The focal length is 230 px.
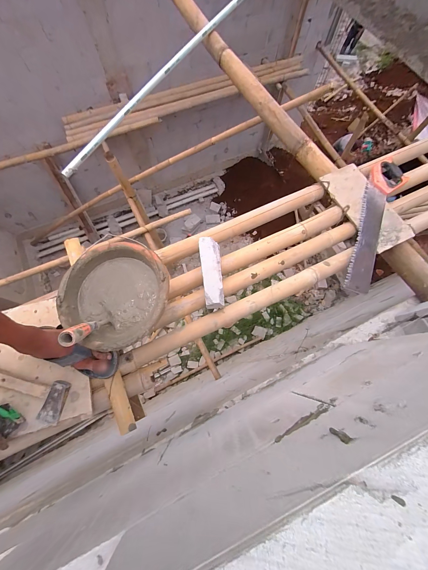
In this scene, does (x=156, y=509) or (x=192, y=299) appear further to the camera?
(x=192, y=299)

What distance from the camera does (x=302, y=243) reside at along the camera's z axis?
2.489ft

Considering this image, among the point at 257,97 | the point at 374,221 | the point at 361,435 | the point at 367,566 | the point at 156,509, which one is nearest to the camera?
the point at 367,566

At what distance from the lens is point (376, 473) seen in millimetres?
190

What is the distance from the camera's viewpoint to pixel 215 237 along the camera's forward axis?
30.59 inches

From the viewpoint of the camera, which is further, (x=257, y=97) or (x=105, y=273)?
(x=257, y=97)

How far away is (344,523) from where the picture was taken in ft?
0.574

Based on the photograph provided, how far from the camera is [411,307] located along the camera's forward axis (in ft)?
2.571

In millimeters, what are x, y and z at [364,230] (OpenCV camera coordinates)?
(479, -174, 745)

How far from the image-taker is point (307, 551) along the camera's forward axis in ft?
0.560

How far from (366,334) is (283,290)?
1.083 feet

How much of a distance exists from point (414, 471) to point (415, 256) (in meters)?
0.792

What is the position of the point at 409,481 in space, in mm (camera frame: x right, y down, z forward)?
(152, 153, 182)

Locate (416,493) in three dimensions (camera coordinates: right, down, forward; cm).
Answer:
(15.4, 15.9, 17.9)

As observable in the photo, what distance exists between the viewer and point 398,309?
78.8 cm

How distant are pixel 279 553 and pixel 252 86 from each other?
4.754 ft

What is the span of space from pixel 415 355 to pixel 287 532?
1.120ft

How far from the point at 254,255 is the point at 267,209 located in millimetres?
176

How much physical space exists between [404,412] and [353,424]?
0.174ft

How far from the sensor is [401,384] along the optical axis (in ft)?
0.994

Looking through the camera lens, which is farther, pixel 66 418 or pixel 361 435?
pixel 66 418

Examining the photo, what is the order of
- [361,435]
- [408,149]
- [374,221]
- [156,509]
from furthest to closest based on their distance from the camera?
[408,149]
[374,221]
[156,509]
[361,435]

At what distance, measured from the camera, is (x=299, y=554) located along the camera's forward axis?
0.559 ft
